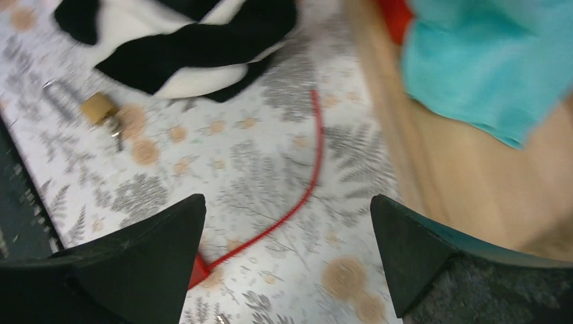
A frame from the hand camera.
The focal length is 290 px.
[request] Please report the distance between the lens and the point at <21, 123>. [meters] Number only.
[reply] 0.316
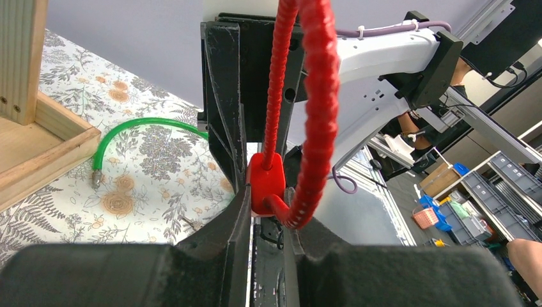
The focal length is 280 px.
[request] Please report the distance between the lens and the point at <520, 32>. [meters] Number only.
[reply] 0.717
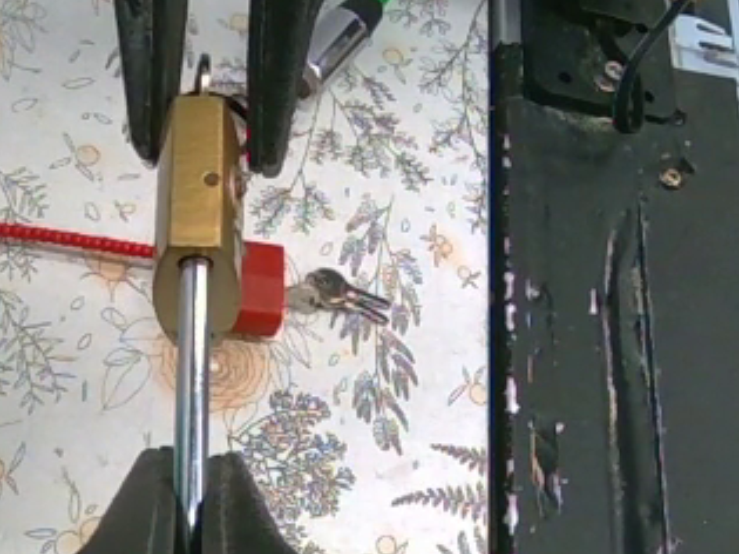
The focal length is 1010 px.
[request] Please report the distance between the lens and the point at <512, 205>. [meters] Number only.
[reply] 0.442
